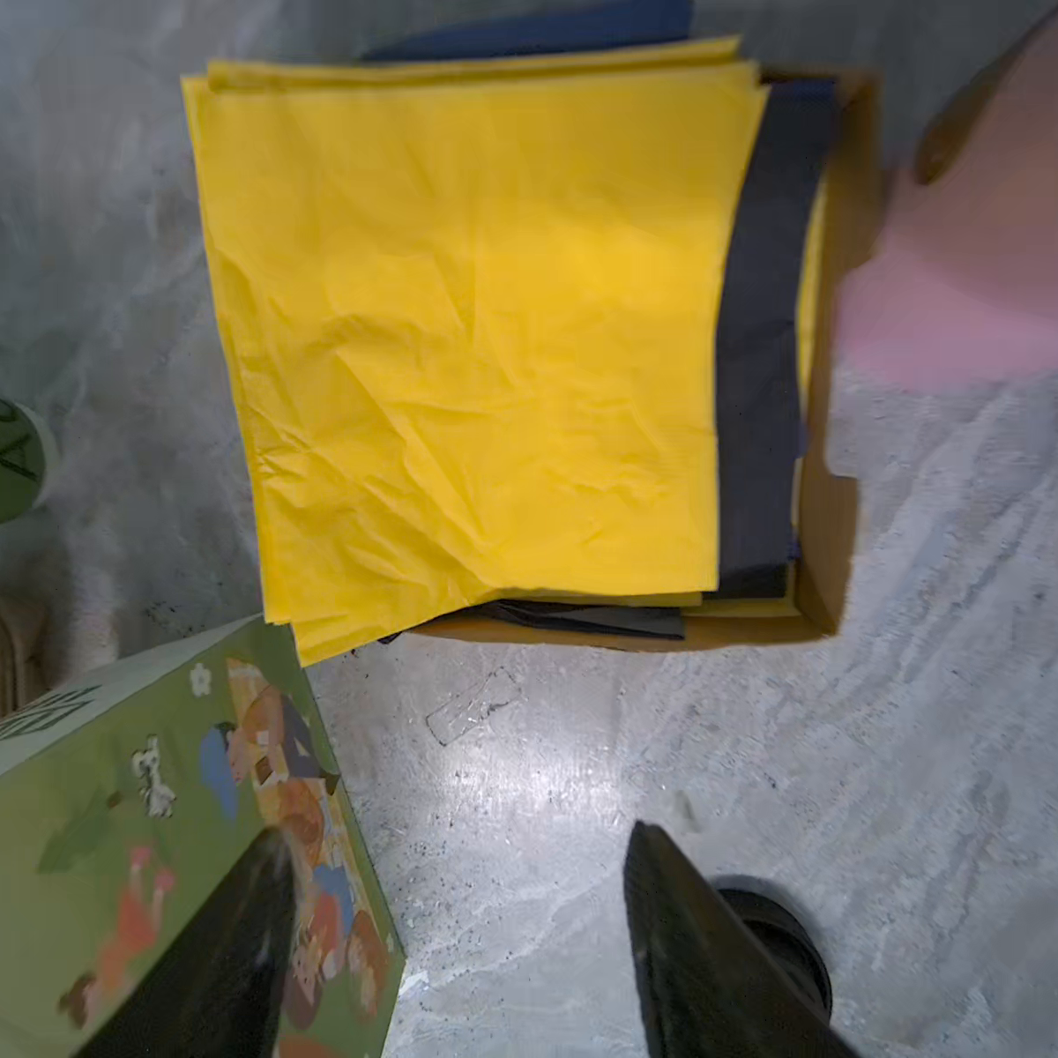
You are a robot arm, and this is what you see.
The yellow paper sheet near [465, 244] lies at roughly 0.237 m from the camera.
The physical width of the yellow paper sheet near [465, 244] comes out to 0.198 m.
